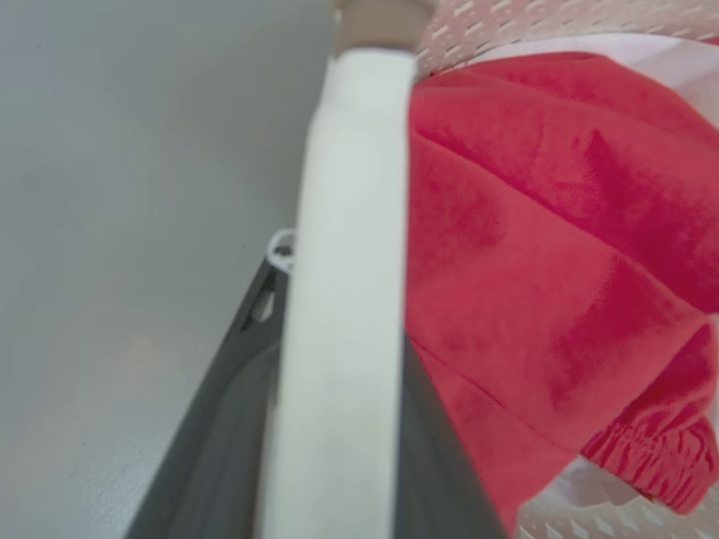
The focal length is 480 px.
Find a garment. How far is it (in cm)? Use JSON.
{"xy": [624, 207], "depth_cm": 12.7}
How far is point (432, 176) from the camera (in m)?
0.118
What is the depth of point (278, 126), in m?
0.179
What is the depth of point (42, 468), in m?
0.186
